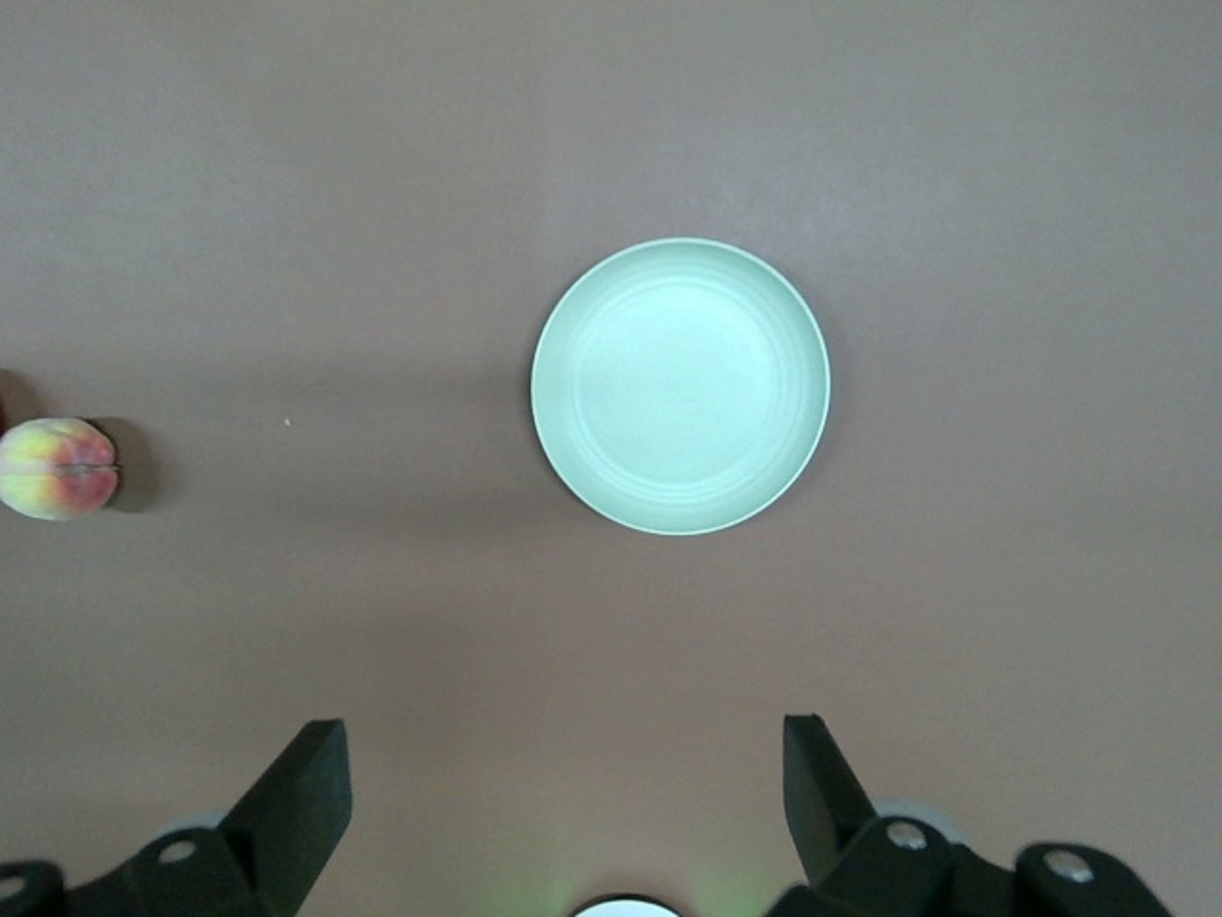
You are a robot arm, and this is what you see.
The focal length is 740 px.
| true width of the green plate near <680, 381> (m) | 0.22 |
